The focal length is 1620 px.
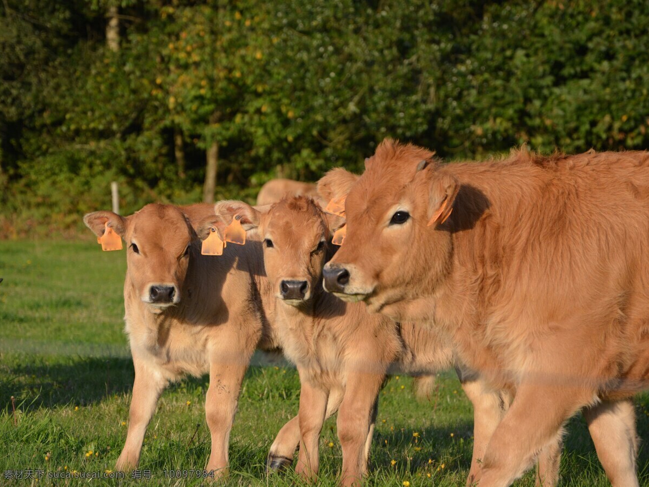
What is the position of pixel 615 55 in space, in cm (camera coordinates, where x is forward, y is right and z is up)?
(3959, 712, 461)

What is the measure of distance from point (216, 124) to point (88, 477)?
124 ft

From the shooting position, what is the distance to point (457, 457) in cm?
1220

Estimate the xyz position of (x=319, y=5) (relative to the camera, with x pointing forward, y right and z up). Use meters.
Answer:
(41.16, -0.12, 6.06)

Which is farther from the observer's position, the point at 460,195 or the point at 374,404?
the point at 374,404

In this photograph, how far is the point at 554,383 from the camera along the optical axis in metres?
8.50

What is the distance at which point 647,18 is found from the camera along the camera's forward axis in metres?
38.0

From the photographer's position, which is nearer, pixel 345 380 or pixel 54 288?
pixel 345 380

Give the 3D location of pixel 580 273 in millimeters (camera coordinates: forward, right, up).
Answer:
(8804, 1391, -163)

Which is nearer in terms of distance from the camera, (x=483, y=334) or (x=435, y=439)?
(x=483, y=334)

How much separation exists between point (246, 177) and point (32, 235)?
31.8ft

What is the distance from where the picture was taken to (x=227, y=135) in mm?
46219

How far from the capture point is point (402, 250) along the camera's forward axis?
9.04 meters

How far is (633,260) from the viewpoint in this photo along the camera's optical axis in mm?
8992

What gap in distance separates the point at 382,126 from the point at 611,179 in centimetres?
3200

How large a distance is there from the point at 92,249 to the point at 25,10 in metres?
11.9

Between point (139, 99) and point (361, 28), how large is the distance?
984cm

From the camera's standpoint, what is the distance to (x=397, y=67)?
133 feet

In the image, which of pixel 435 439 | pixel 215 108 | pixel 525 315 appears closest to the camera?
pixel 525 315

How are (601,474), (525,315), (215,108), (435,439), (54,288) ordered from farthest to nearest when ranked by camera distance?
1. (215,108)
2. (54,288)
3. (435,439)
4. (601,474)
5. (525,315)

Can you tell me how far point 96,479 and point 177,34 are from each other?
40.3 meters

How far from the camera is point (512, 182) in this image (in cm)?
964

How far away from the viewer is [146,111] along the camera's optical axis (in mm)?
49720
